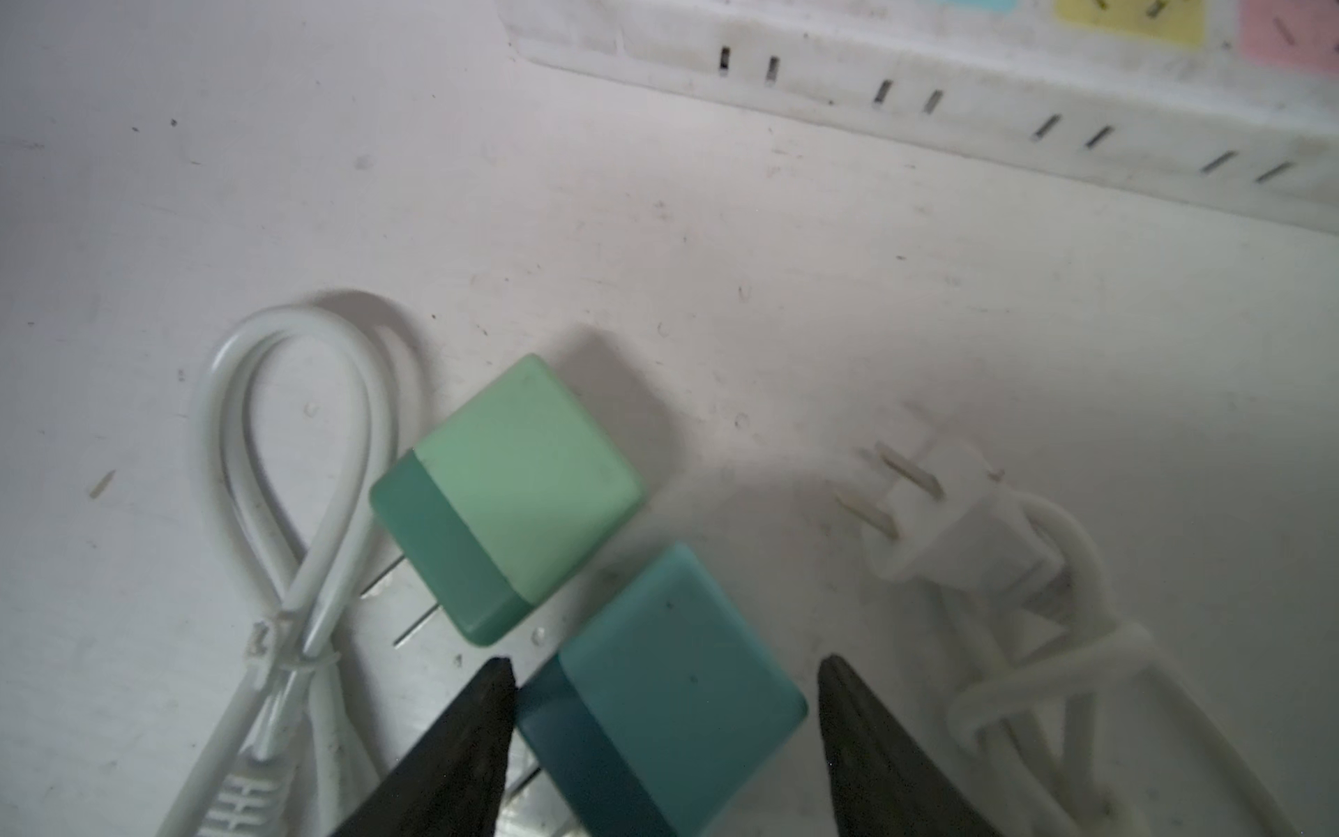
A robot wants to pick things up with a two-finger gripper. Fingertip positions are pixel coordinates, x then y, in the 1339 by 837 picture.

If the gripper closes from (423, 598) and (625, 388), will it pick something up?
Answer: Yes

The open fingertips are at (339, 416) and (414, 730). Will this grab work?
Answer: No

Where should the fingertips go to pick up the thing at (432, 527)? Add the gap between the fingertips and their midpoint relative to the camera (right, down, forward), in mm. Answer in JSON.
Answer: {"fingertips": [[421, 601], [637, 398]], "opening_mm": 68, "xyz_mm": [-33, 20, 115]}

